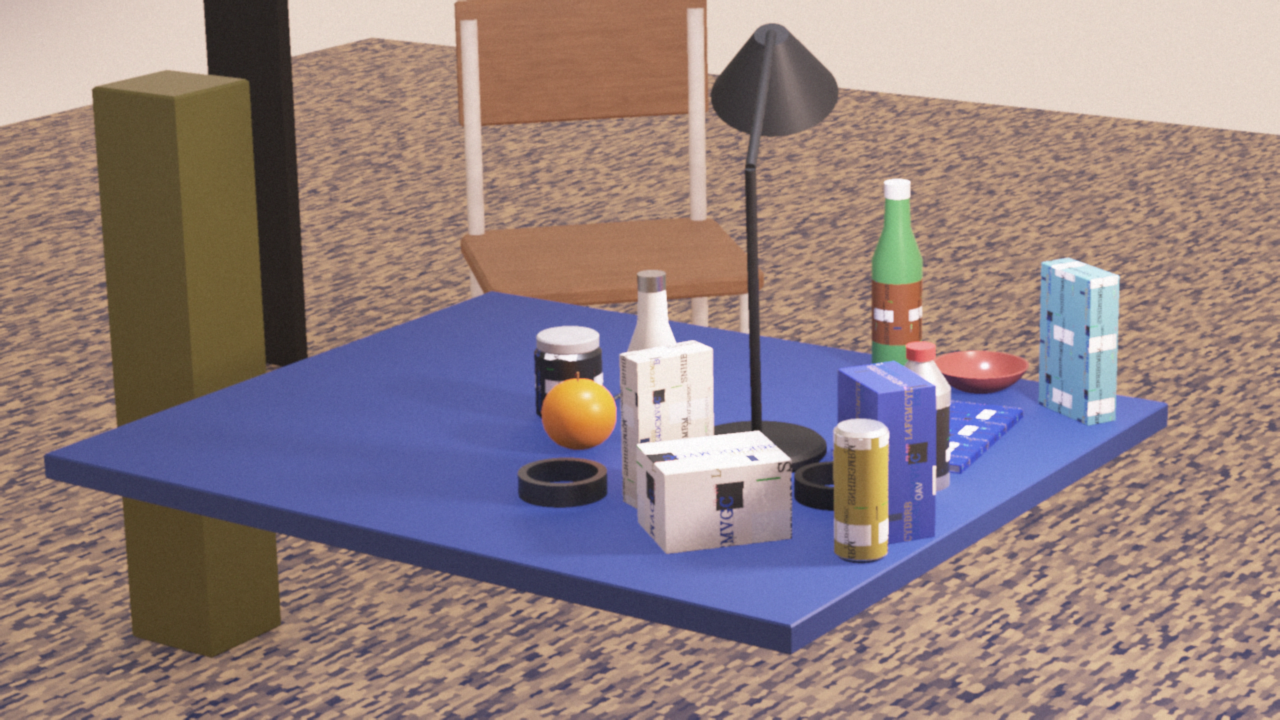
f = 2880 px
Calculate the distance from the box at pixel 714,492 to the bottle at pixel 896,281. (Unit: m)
0.62m
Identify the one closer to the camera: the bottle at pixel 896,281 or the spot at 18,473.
the bottle at pixel 896,281
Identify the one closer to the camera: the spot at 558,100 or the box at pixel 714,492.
the box at pixel 714,492
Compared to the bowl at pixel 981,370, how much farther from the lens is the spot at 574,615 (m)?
0.98m
